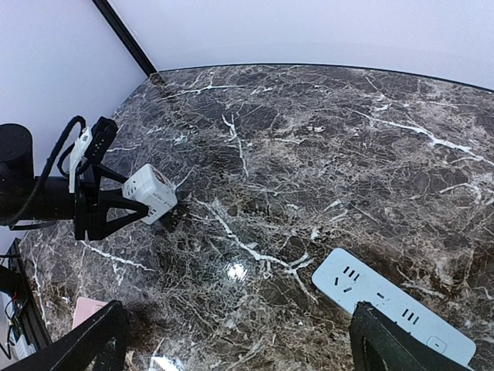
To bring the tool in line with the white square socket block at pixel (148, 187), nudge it left.
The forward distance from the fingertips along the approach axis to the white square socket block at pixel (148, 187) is 23.6 cm.
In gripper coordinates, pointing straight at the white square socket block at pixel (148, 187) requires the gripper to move down.
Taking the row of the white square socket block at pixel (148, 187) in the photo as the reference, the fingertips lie below it.
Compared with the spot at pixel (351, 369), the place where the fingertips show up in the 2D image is higher.
